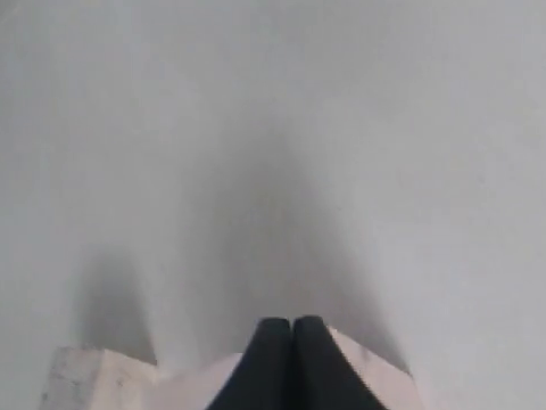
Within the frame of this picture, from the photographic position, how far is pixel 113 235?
400mm

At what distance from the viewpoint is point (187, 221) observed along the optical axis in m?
0.36

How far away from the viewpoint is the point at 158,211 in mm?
383

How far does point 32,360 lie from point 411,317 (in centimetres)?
27.0

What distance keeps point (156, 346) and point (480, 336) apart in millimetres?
185

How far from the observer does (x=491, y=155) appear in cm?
26.3

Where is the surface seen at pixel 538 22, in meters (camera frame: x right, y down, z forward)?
(0.133, -0.091, 0.279)

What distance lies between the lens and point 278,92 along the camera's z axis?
14.37 inches

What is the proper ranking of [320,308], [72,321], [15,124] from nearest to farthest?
[320,308] < [72,321] < [15,124]

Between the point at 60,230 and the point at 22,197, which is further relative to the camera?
the point at 22,197

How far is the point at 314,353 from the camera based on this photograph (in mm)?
98

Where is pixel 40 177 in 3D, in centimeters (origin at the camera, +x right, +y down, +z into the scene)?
(-20.0, -2.4, 49.0)

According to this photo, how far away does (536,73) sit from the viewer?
0.881ft

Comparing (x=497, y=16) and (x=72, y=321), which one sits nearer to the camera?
(x=497, y=16)

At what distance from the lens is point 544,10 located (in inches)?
11.04

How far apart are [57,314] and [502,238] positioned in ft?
0.98

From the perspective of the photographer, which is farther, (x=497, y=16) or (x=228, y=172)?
(x=228, y=172)

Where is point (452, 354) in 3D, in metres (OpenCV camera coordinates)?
(0.075, 0.063, 0.236)

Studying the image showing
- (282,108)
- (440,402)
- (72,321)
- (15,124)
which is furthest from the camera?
(15,124)

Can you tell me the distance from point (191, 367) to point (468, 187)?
0.17 m

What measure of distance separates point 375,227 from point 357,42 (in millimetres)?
127

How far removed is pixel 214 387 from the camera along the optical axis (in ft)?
0.63

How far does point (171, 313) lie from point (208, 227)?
5.6 centimetres
